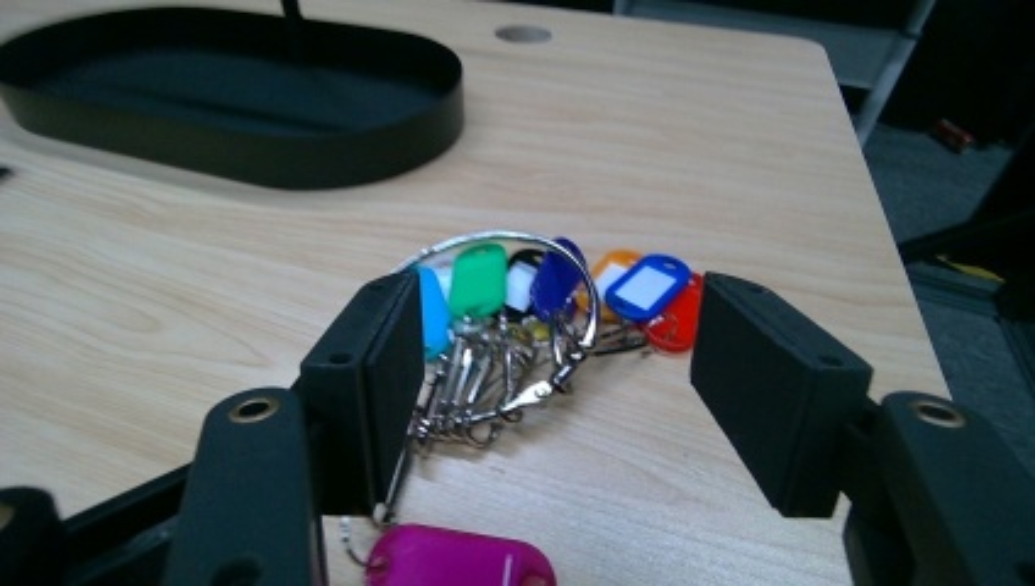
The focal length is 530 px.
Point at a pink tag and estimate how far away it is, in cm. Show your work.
Pixel: (428, 555)
Edge pixels: (372, 555), (543, 555)
Size in the image = 543 - 372 = 171 px
True size: about 4.3 cm
Distance from the camera = focal length * true size / size in the image = 530 * 4.3 / 171 = 13.3 cm
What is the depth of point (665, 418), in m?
0.17
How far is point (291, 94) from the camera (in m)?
0.35
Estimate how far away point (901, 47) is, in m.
1.37
